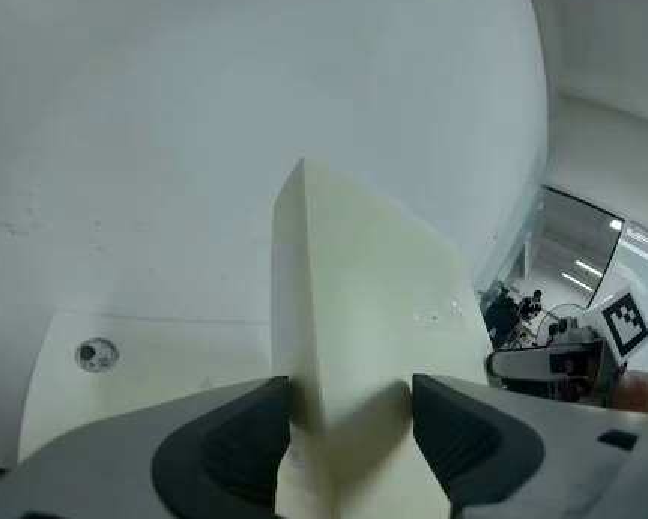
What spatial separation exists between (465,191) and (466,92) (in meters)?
0.40

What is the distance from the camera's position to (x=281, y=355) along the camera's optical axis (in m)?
0.11

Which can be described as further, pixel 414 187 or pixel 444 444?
pixel 414 187

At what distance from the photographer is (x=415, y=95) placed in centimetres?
46.8

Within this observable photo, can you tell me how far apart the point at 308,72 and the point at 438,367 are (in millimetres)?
459

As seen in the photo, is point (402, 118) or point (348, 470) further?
point (402, 118)

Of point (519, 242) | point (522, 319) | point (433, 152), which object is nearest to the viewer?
point (433, 152)

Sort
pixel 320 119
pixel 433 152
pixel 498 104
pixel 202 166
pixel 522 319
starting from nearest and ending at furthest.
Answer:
pixel 202 166
pixel 320 119
pixel 433 152
pixel 498 104
pixel 522 319

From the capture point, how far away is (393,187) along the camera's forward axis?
1.891 ft

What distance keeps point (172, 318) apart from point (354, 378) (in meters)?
0.45

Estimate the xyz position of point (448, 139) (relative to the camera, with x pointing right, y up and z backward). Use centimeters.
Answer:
(38.6, 39.0, -60.9)

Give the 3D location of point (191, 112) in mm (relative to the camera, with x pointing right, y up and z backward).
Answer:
(-198, 215, -284)

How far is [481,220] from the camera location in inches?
41.98

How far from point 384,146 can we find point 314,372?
538 mm

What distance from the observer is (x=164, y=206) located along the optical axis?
0.32 meters

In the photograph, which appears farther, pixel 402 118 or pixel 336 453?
pixel 402 118

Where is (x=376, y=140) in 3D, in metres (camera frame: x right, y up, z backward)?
(0.115, 0.274, -0.478)

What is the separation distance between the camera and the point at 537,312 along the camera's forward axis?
11.521ft

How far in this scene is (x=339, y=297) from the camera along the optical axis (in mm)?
104

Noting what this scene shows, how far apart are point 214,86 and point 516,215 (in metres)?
2.19

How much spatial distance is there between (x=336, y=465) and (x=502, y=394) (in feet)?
0.23

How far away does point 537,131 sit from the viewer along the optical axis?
109.6 centimetres

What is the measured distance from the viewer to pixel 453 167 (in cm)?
69.2
